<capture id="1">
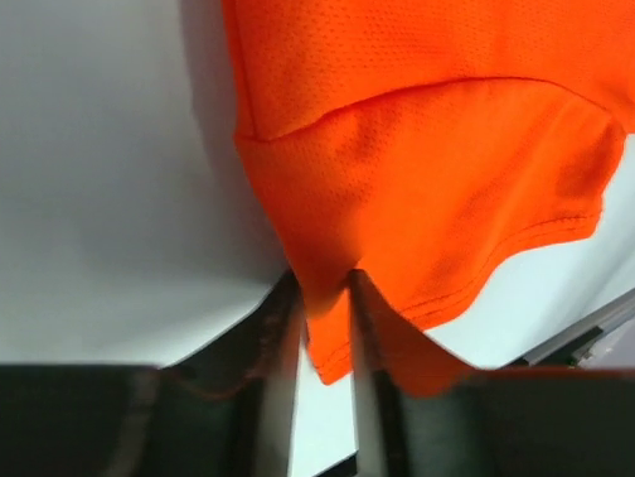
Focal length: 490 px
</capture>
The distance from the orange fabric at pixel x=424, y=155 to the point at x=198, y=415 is 11 centimetres.
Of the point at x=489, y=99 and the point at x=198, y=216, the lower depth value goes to the point at x=198, y=216.
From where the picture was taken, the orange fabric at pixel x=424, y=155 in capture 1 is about 13 centimetres away.
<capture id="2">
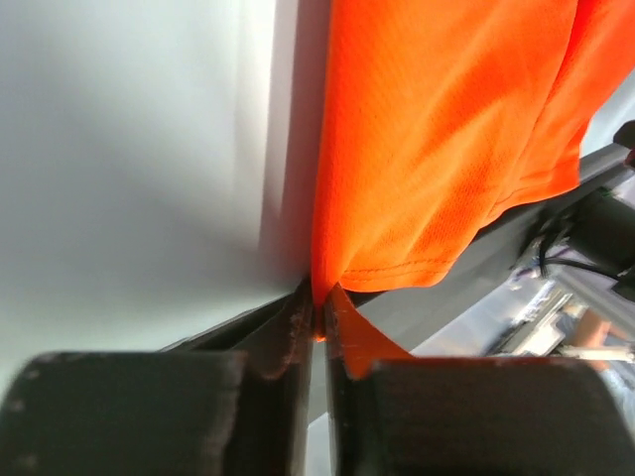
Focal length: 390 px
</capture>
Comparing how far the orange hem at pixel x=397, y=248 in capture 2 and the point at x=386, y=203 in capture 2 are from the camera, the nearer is the point at x=386, y=203 in capture 2.
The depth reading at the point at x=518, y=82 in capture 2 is 15 centimetres.
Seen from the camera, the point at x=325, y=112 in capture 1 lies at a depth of 10 centimetres.
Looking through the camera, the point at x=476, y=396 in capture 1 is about 3 centimetres away.
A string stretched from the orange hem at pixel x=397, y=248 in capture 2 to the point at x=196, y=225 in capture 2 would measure 9 centimetres.
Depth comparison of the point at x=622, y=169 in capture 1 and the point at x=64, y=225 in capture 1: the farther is the point at x=622, y=169 in capture 1.
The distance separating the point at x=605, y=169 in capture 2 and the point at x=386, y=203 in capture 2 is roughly 35 centimetres.
